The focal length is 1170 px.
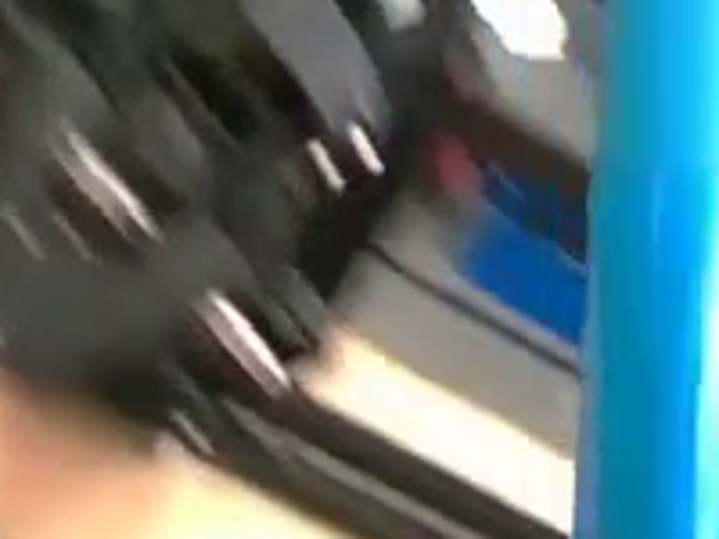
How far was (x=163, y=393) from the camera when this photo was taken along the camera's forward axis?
57.9 cm

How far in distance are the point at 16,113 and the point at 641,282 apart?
0.287 meters

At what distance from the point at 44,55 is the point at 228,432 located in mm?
280

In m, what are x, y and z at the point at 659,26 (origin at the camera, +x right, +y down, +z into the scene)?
(0.023, -0.018, 0.087)

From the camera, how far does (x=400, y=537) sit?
1.927 feet

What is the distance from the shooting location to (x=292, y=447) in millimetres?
599

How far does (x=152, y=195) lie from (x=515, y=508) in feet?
1.155

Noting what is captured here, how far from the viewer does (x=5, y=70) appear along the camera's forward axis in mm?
352

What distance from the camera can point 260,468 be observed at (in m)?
0.583

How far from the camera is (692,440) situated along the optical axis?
0.291 feet

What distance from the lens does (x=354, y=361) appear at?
69.7cm

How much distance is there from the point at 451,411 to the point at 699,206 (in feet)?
2.067

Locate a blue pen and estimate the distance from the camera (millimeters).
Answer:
(663, 220), 88 millimeters

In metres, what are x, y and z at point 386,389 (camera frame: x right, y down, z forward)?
(0.018, 0.072, 0.690)

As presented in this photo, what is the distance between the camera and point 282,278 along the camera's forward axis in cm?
40.4
